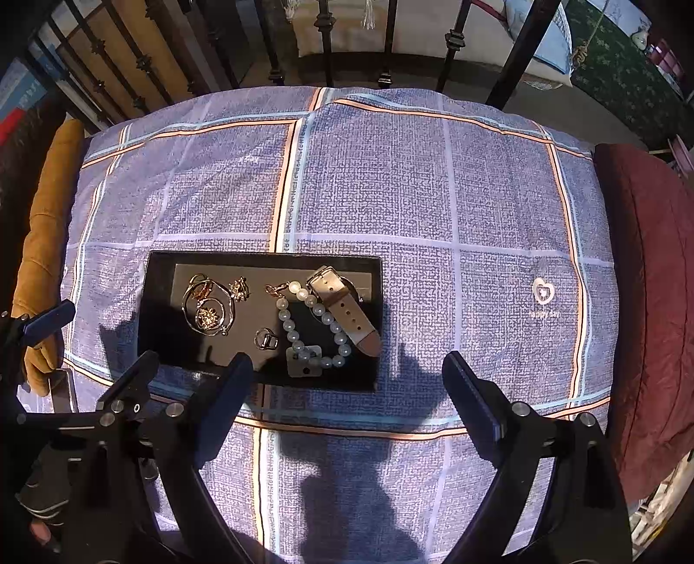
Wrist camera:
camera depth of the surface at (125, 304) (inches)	8.3
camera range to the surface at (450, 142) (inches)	9.4
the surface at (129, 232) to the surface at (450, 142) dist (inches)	14.7
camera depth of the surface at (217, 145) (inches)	9.9
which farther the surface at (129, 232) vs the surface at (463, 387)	surface at (129, 232)
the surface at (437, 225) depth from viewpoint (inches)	9.0
